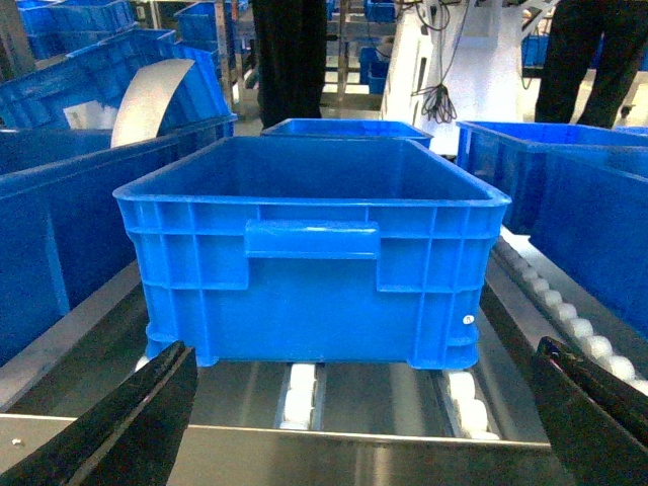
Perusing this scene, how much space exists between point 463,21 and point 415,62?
0.20 meters

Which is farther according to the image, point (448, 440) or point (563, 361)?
point (448, 440)

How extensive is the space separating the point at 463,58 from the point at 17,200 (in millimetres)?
1510

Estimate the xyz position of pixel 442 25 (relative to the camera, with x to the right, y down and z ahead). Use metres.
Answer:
(0.388, -0.800, 1.438)

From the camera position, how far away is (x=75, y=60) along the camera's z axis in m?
0.74

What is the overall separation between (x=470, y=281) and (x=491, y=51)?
1430 mm

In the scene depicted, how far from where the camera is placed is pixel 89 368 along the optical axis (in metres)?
0.39

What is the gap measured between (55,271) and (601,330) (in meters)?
0.64

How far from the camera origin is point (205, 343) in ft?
1.23

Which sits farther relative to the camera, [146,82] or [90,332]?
[146,82]

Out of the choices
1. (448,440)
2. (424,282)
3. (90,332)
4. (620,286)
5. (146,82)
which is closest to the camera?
(448,440)

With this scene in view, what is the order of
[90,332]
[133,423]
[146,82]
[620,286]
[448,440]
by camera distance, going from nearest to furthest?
[133,423], [448,440], [90,332], [620,286], [146,82]

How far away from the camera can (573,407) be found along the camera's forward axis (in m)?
0.09

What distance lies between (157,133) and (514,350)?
60.1cm

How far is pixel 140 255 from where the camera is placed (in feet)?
1.13

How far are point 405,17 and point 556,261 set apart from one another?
1296 mm

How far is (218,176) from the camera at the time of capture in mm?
609

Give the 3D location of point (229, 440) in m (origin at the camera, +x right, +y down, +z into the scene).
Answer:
(-0.076, 0.140, 0.301)

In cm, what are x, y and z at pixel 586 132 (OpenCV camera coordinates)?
(65.8, -31.1, 105.6)

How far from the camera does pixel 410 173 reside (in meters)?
0.66

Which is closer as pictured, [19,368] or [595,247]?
[19,368]

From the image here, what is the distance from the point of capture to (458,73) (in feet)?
4.95

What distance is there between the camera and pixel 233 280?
34.7cm
